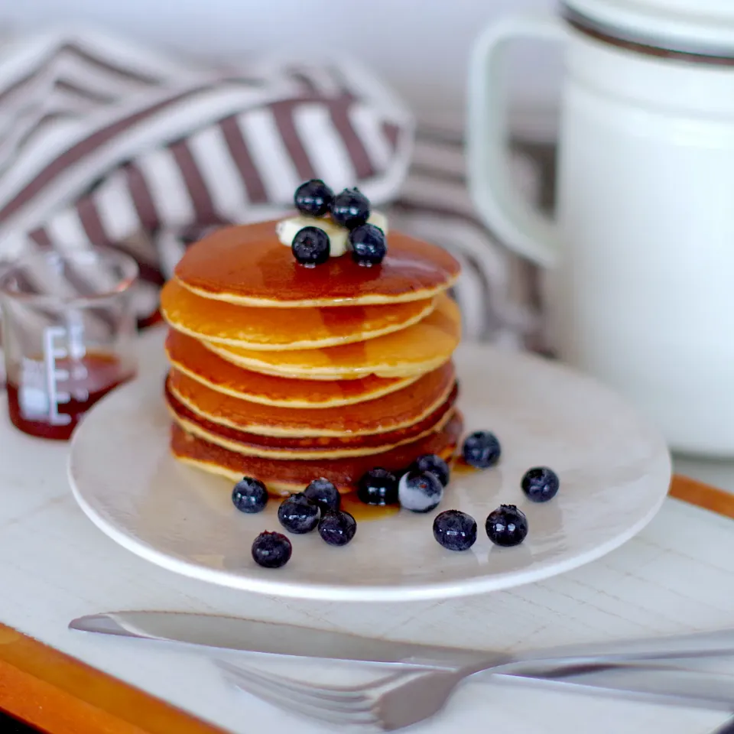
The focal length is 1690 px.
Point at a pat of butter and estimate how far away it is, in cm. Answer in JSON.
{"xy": [327, 227], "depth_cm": 64.4}
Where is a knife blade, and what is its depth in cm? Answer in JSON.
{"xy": [271, 638], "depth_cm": 57.2}
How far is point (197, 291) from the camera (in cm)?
62.6
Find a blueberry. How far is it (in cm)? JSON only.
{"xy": [455, 530], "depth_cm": 59.4}
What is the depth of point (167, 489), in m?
0.63
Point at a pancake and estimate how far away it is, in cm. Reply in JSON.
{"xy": [307, 445], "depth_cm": 62.9}
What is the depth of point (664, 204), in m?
0.69
